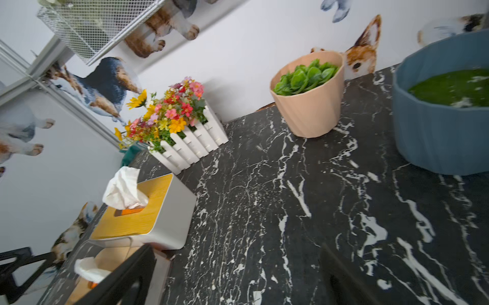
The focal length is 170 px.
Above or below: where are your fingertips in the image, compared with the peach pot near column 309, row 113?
below
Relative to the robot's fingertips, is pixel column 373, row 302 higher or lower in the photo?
lower
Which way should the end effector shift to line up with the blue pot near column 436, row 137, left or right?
right
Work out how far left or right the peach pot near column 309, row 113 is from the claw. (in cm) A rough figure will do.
14 to the right
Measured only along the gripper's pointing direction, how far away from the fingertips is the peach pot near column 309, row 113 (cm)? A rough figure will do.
27
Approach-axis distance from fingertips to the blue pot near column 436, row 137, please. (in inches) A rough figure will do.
5
